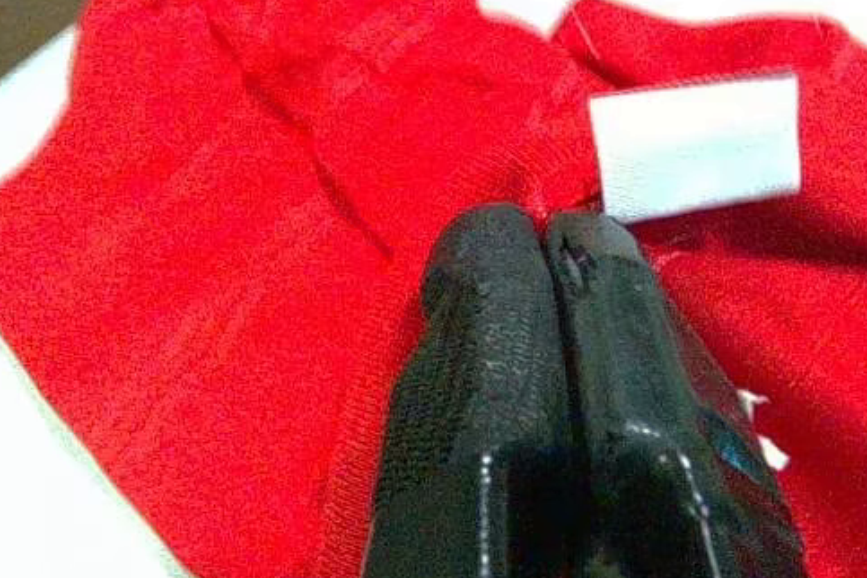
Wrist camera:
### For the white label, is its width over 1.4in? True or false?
false

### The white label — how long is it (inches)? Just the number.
1.1

